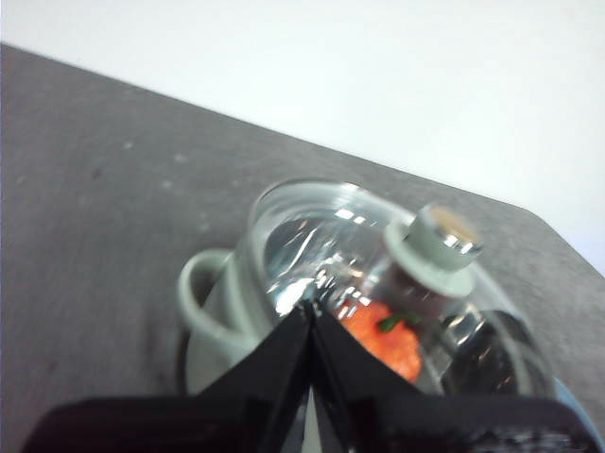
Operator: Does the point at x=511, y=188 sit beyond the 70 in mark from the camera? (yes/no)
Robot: no
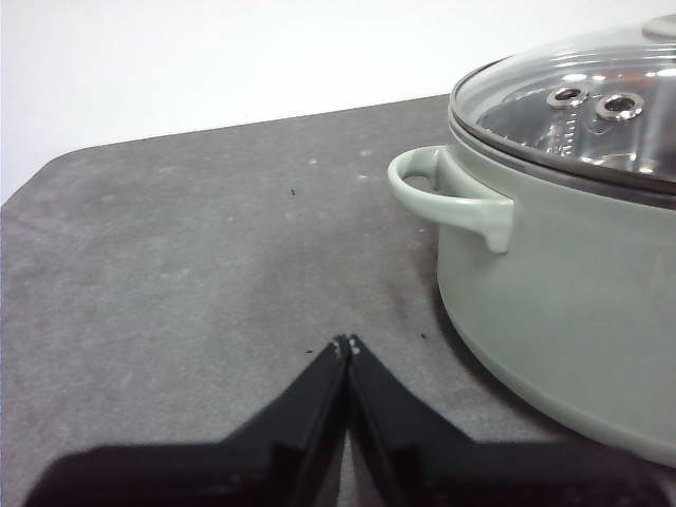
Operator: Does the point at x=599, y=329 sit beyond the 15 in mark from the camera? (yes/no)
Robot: no
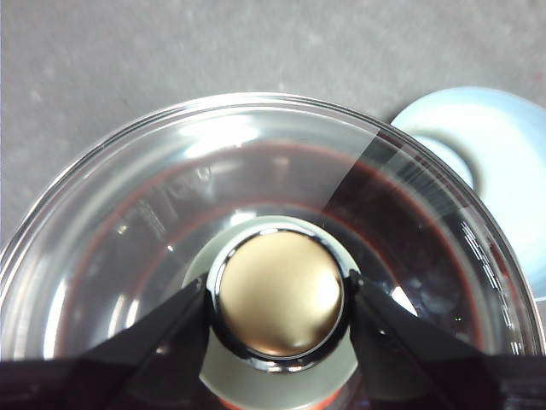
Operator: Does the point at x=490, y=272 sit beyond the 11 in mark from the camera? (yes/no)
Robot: no
